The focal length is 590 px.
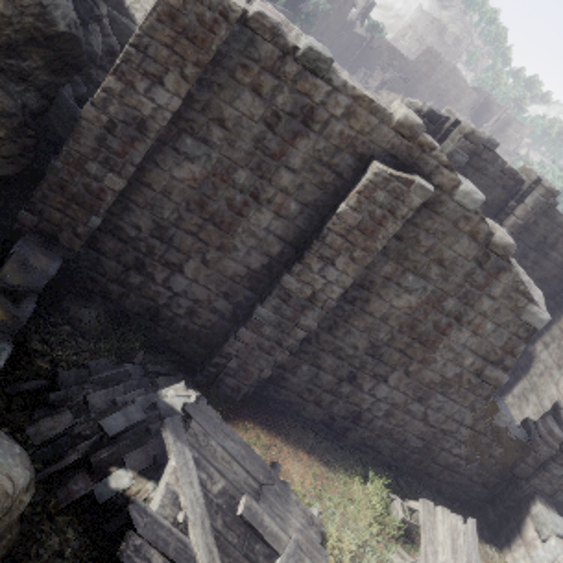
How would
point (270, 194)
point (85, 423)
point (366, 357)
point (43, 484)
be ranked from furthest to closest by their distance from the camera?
point (366, 357) > point (270, 194) > point (85, 423) > point (43, 484)

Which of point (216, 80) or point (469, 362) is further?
point (469, 362)

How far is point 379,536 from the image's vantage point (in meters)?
14.2

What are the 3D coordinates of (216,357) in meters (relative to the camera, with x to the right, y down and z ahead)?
(-1.37, 1.54, 13.93)

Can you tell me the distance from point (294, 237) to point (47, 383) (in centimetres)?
527

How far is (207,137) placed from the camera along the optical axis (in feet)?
37.1

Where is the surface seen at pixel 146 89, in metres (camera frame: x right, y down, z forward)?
(-2.40, -3.51, 10.44)

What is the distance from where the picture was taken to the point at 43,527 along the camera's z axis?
9.73 m

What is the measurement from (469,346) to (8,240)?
10.4m

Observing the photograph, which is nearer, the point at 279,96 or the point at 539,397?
the point at 279,96

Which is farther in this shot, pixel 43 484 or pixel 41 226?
pixel 41 226

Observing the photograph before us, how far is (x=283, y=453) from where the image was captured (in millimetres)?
14273

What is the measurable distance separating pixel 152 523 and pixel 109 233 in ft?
18.5

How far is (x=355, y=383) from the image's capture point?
14966 mm

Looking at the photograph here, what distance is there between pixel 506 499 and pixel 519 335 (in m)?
5.43

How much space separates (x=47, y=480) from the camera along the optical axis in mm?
10285

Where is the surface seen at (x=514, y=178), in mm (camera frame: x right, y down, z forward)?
(9143, -4092, 22039)

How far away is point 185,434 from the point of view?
10.5 metres

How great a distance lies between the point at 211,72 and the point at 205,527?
7.56 m

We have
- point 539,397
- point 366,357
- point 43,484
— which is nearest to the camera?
point 43,484

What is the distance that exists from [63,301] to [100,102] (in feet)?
15.1

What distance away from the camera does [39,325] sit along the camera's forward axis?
12587 millimetres

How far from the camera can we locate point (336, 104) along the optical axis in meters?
10.9
